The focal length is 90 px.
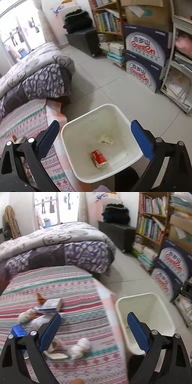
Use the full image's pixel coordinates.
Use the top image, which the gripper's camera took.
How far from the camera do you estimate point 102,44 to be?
38.86 inches

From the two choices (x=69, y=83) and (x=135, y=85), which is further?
(x=135, y=85)

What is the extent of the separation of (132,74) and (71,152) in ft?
2.53

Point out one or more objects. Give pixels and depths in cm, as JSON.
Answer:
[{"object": "red carton", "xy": [98, 158], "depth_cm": 36.2}, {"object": "white bin", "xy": [124, 117], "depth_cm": 28.0}, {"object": "crumpled white wrapper", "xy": [105, 140], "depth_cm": 43.5}]

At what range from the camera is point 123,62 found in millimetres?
818

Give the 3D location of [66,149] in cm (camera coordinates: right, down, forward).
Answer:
(-9.4, 17.2, 24.5)

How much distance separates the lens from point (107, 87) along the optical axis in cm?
77.1

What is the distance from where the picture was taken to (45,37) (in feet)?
5.50

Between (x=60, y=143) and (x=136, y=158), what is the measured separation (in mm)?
244

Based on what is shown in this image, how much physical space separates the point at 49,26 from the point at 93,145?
100.89 inches

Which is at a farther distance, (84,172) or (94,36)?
(94,36)

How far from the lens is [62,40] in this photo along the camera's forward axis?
2001 millimetres

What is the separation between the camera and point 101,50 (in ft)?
3.74

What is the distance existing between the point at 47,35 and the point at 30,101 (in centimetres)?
205.5

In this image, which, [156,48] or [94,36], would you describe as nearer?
[156,48]

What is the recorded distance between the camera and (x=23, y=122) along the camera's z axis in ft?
1.13

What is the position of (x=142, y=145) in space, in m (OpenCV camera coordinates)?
(0.047, 0.050, 0.073)

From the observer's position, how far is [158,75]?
0.50 m
